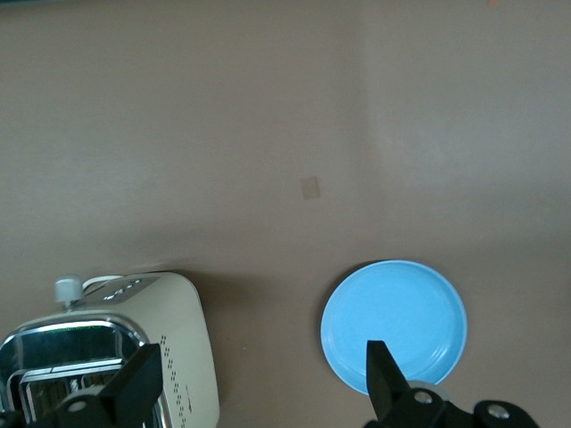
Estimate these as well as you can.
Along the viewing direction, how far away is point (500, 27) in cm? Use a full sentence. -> In this image, the depth of point (500, 27) is roughly 45.1 cm.
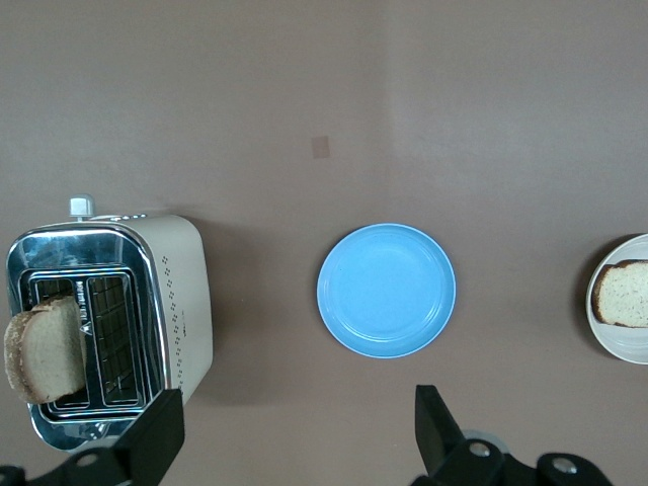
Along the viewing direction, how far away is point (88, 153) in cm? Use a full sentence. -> In this image, the depth of point (88, 153) is roughly 55.3 cm.
